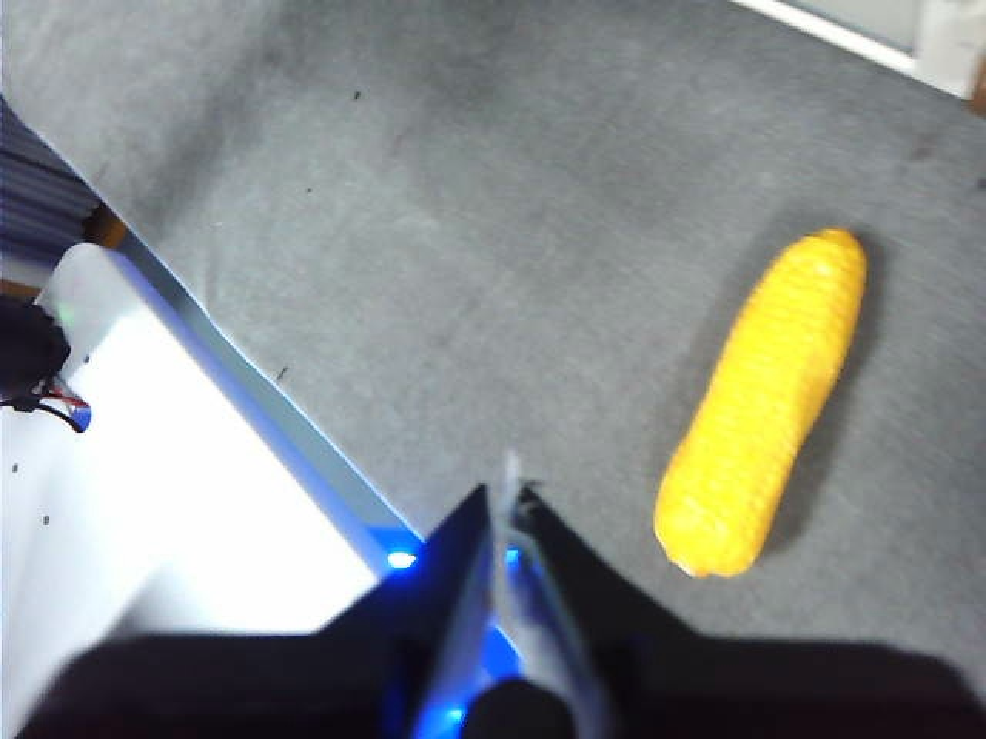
how much further forward from the gripper tips to the corn at (x=786, y=347)
Answer in a sentence.
The gripper's remaining advance to be level with the corn at (x=786, y=347) is 4.6 inches.
Is the robot's tool lined up with the corn at (x=786, y=347), allowing 2 inches of error?
no
